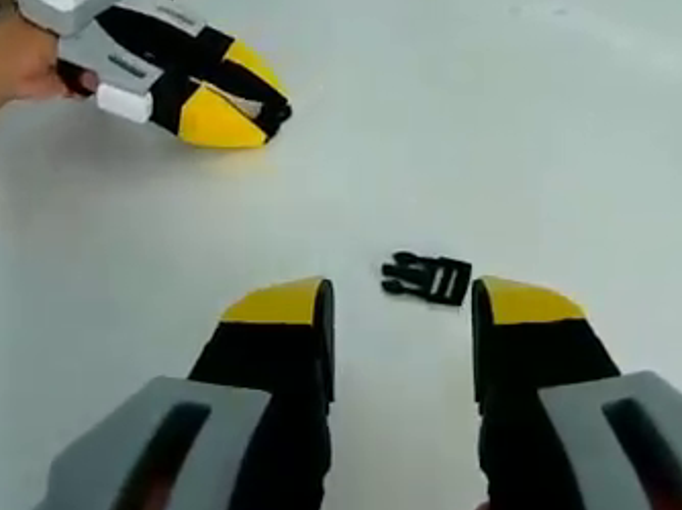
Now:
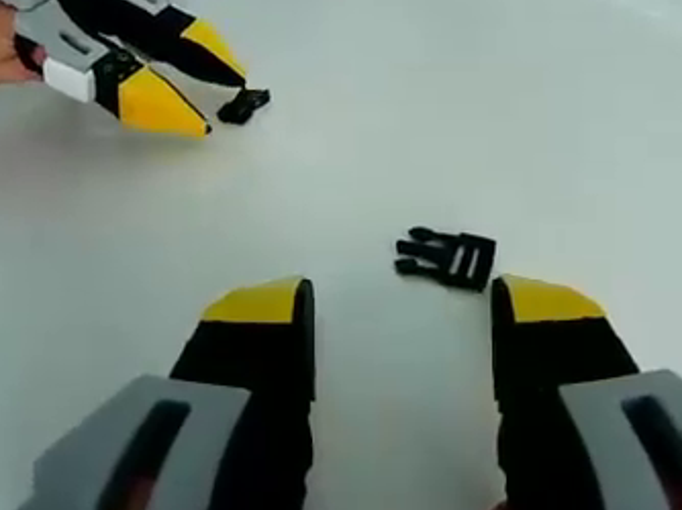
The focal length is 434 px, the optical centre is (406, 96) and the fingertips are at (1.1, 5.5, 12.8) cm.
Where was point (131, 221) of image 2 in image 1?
[145, 231]
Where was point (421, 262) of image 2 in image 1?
[405, 283]
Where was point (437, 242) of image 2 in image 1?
[419, 265]
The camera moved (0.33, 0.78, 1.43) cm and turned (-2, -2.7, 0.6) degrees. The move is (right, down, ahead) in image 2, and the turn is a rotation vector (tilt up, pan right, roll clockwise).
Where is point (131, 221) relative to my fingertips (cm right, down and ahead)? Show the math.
In image 1: (145, 231)
Lens distortion: too large to triangulate
Depth: about 16.1 cm
Right of the camera: about -12.4 cm
Down from the camera: about 5.6 cm
Offset = (right, down, depth) - fingertips = (-12.4, 5.6, 16.1) - (1.1, 5.5, 12.8) = (-13.5, 0.1, 3.3) cm
If I closed now, would that point be between the fingertips? no
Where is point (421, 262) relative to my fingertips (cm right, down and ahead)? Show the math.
In image 1: (405, 283)
Lens distortion: small
Without the rotation = (405, 283) rotated by (2, 2.7, -0.6) degrees = (427, 265)
Parallax in x = 427 - 421 = 6 px, too small to triangulate
Depth: about 13.8 cm
Right of the camera: about 0.5 cm
Down from the camera: about 5.6 cm
Offset = (right, down, depth) - fingertips = (0.5, 5.6, 13.8) - (1.1, 5.5, 12.8) = (-0.6, 0.1, 1.0) cm
If I closed now, would that point be between the fingertips? maybe
